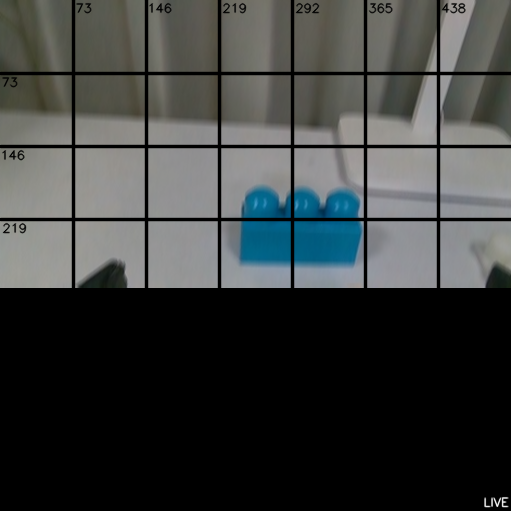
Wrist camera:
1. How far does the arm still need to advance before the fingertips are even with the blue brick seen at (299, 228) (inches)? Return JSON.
{"value_in": 8.0}
